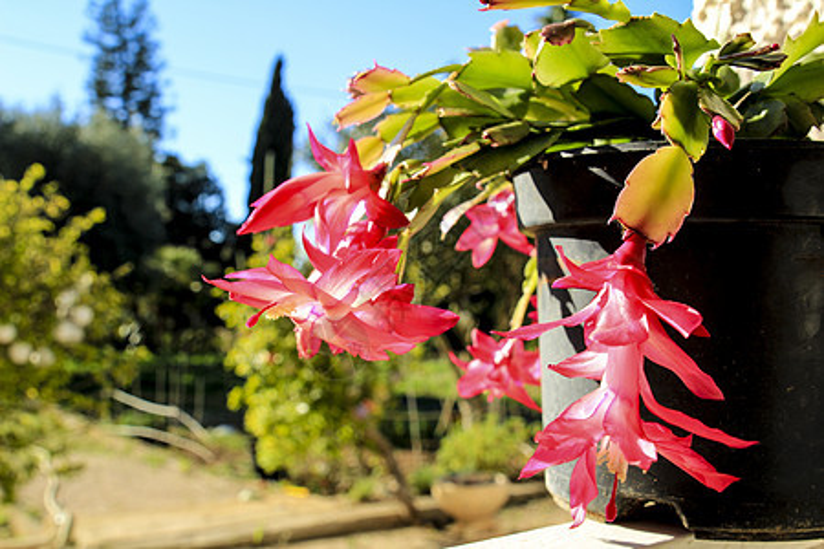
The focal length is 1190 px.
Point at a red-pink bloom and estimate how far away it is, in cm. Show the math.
Position in the image: (625, 381)
Edge pixels: (614, 513), (625, 242)
Size in the image = sqrt((625 - 614)**2 + (513 - 242)**2) = 271 px
True size ~ 7.2 cm
Distance = focal length * true size / size in the image = 1190 * 7.2 / 271 = 31.6 cm
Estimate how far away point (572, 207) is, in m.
0.332
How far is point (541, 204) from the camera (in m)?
0.335
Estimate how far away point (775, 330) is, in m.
0.329
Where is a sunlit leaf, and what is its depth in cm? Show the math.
Position in the image: (652, 41)
Edge pixels: (599, 41), (715, 41)
Size in the image = 715 - 599 = 116 px
True size ~ 3.2 cm
Distance = focal length * true size / size in the image = 1190 * 3.2 / 116 = 32.8 cm
